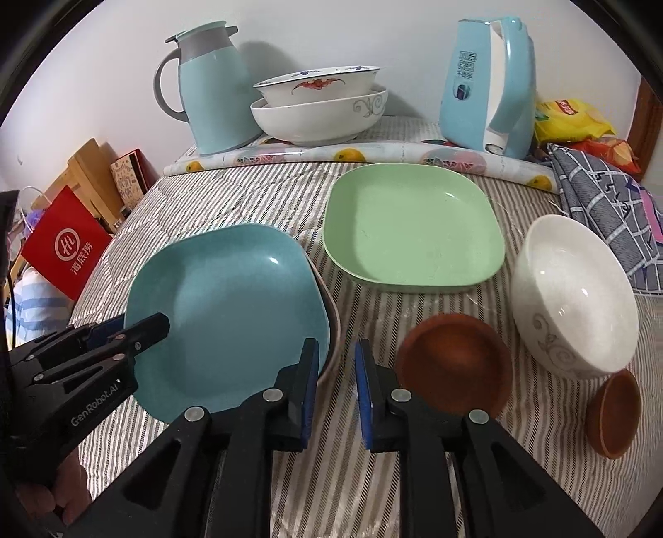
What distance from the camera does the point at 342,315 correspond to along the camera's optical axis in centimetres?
18.1

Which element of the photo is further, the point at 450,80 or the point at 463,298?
the point at 450,80

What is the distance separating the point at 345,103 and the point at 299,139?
0.08 m

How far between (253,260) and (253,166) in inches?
7.83

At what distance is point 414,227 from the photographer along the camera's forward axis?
22.1 cm

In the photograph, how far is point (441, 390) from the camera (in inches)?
5.08

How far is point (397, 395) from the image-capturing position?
76mm

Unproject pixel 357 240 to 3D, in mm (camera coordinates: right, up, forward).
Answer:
(18, 36, 219)

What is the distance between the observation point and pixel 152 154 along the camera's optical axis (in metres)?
0.52

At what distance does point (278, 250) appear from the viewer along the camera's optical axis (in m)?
0.19

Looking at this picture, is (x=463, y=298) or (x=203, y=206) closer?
(x=463, y=298)

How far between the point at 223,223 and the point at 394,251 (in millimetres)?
183

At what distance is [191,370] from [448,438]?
0.17 m

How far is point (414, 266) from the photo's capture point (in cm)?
19.7

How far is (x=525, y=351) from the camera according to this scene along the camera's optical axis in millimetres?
145

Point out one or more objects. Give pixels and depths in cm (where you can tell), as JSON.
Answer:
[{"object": "red bag", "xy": [66, 244]}, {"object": "white bowl", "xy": [576, 294]}, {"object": "blue thermos jug", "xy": [211, 99], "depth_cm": 28.3}, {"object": "small brown bowl", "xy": [615, 414]}, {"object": "blue kettle", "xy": [489, 87], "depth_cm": 19.4}, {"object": "checked cloth", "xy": [613, 207]}]

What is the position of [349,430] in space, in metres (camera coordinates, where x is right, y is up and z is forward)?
(0.008, -0.090, 0.136)

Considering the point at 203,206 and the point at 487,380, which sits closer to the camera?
the point at 487,380
